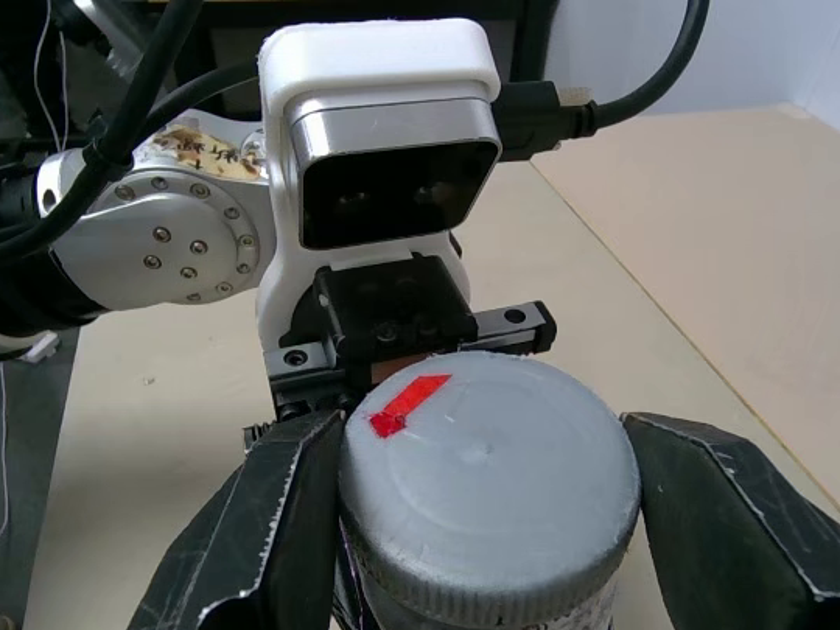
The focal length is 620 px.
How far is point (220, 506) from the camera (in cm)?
6.9
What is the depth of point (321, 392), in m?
0.15
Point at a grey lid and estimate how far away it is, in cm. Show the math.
Position in the image: (492, 514)
Endpoints: (341, 489), (638, 489)
Size in pixels = 638 - 341 = 297 px
True size ≈ 4.4 cm
Depth = focal length · true size / size in pixels = 620 · 4.4 / 297 = 9.2 cm
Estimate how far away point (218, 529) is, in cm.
6.6
